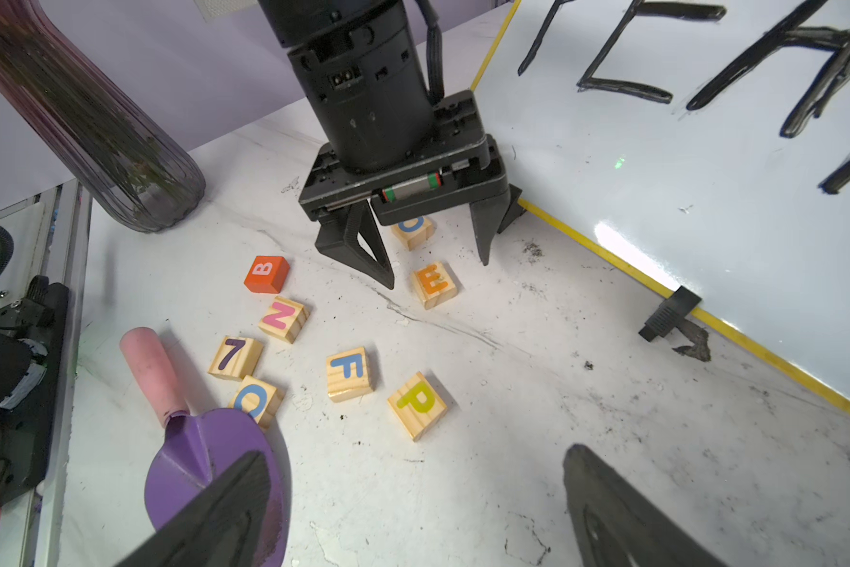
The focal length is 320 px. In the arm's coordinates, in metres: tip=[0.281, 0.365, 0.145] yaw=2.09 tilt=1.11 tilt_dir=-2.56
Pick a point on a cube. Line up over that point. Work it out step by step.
Cube: pixel (347, 366)
Where the gripper would land: (440, 505)
Gap right in the picture ≈ -0.063 m
Gap up in the picture ≈ 0.079 m
Picture right, in the arm's axes = (cos(yaw), sin(yaw)) = (cos(2.09), sin(2.09)) = (-0.496, 0.868)
Picture up, in the arm's axes = (-sin(yaw), cos(yaw)) = (-0.868, -0.496)
Move = gap right × picture right + gap up × picture up = -0.063 × (-0.496, 0.868) + 0.079 × (-0.868, -0.496) = (-0.037, -0.094) m
New position = tip + move = (0.281, 0.365) + (-0.037, -0.094) = (0.244, 0.271) m
Distance to move = √((-0.037)² + (-0.094)²) = 0.101 m
Already lined up (within 0.02 m)? 0.101 ≥ 0.02, so no
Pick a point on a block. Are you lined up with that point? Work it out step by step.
Block: pixel (417, 404)
Where the gripper would land: (440, 505)
Gap right in the picture ≈ -0.012 m
Gap up in the picture ≈ 0.052 m
Picture right, in the arm's axes = (cos(yaw), sin(yaw)) = (cos(2.09), sin(2.09)) = (-0.496, 0.868)
Picture up, in the arm's axes = (-sin(yaw), cos(yaw)) = (-0.868, -0.496)
Move = gap right × picture right + gap up × picture up = -0.012 × (-0.496, 0.868) + 0.052 × (-0.868, -0.496) = (-0.039, -0.036) m
New position = tip + move = (0.281, 0.365) + (-0.039, -0.036) = (0.242, 0.329) m
Distance to move = √((-0.039)² + (-0.036)²) = 0.053 m
Lined up (within 0.02 m)? 0.053 ≥ 0.02, so no
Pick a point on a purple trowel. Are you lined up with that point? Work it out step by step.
Purple trowel: pixel (206, 440)
Where the gripper would land: (440, 505)
Gap right in the picture ≈ -0.150 m
Gap up in the picture ≈ 0.033 m
Picture right, in the arm's axes = (cos(yaw), sin(yaw)) = (cos(2.09), sin(2.09)) = (-0.496, 0.868)
Picture up, in the arm's axes = (-sin(yaw), cos(yaw)) = (-0.868, -0.496)
Move = gap right × picture right + gap up × picture up = -0.150 × (-0.496, 0.868) + 0.033 × (-0.868, -0.496) = (0.046, -0.147) m
New position = tip + move = (0.281, 0.365) + (0.046, -0.147) = (0.327, 0.218) m
Distance to move = √(0.046² + (-0.147)²) = 0.154 m
Lined up (within 0.02 m)? 0.154 ≥ 0.02, so no
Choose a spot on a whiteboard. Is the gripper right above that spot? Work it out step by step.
Whiteboard: pixel (686, 188)
Where the gripper would land: (440, 505)
Gap right in the picture ≈ 0.174 m
Gap up in the picture ≈ 0.157 m
Picture right, in the arm's axes = (cos(yaw), sin(yaw)) = (cos(2.09), sin(2.09)) = (-0.496, 0.868)
Picture up, in the arm's axes = (-sin(yaw), cos(yaw)) = (-0.868, -0.496)
Move = gap right × picture right + gap up × picture up = 0.174 × (-0.496, 0.868) + 0.157 × (-0.868, -0.496) = (-0.223, 0.073) m
New position = tip + move = (0.281, 0.365) + (-0.223, 0.073) = (0.058, 0.438) m
Distance to move = √((-0.223)² + 0.073²) = 0.235 m
Lined up (within 0.02 m)? 0.235 ≥ 0.02, so no
